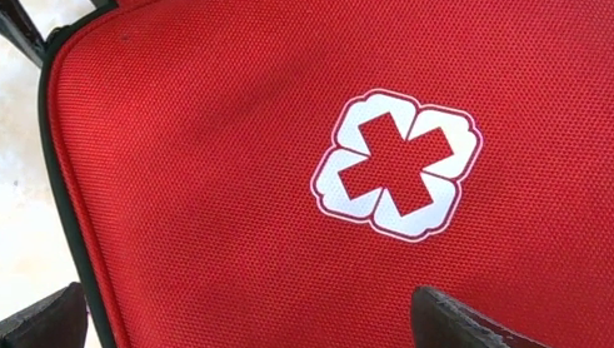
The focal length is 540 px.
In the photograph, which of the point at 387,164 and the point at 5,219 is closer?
the point at 387,164

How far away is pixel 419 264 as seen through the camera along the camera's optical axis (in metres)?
0.20

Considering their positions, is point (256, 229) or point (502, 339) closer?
point (502, 339)

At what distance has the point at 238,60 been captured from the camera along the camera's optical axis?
0.22 m

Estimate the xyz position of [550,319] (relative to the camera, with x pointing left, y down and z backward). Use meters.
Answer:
(-0.086, 0.052, -0.194)

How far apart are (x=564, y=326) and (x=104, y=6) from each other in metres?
0.22

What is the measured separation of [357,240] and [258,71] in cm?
7.9

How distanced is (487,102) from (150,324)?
6.01 inches

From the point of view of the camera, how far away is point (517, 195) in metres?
0.20

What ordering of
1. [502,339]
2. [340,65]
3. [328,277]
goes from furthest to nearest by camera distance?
1. [340,65]
2. [328,277]
3. [502,339]

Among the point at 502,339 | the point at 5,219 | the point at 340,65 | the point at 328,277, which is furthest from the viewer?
the point at 5,219

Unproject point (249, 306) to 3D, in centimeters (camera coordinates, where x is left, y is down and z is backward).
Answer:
(2.1, 4.9, -19.6)

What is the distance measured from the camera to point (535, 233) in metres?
0.20

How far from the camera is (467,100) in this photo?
21.5 cm

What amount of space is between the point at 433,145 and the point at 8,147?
255 mm

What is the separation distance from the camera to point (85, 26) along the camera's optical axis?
232 millimetres

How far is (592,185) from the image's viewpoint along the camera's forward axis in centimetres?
20.5

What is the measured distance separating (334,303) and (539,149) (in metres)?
0.10

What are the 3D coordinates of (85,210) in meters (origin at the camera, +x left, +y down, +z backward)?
(0.089, 0.015, -0.209)

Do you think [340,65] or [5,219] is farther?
[5,219]

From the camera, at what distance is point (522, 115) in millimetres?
212

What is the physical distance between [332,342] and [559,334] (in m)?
0.08

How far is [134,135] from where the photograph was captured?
217 mm
